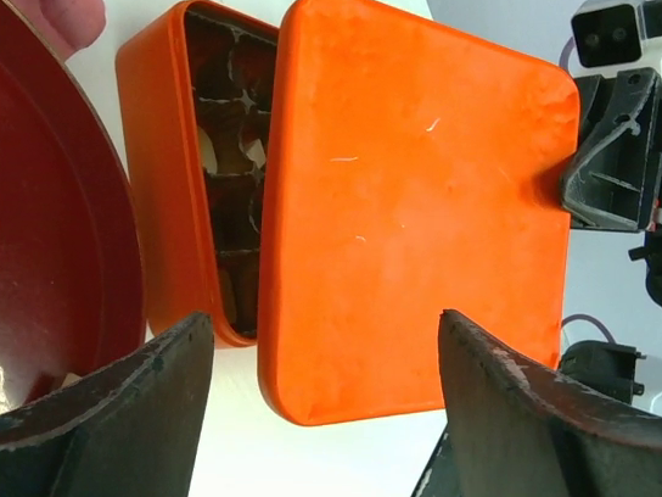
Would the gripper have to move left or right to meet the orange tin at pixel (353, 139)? right
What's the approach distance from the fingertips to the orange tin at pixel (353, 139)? About 0.098 m along the axis.
